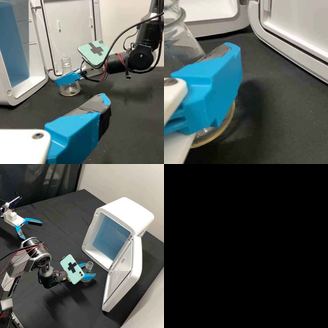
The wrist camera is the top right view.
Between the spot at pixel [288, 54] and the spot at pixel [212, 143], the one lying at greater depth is the spot at pixel [288, 54].
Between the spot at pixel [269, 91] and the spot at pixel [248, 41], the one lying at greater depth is the spot at pixel [248, 41].
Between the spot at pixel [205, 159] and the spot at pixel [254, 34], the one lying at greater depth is the spot at pixel [254, 34].
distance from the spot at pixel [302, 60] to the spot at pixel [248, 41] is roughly 0.100m
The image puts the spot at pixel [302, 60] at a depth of 0.236m.
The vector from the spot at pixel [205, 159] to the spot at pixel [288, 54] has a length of 0.159m.
